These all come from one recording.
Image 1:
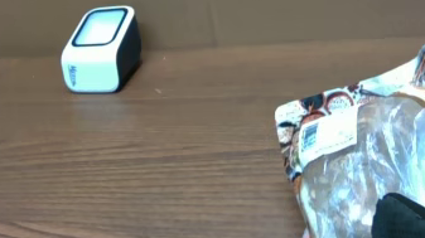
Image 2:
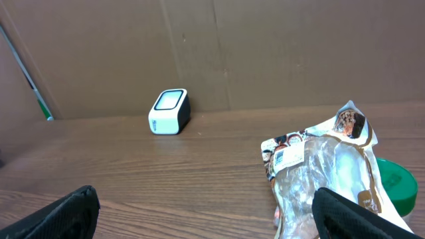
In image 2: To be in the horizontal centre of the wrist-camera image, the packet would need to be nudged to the left.
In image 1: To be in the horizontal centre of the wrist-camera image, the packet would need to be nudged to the left.
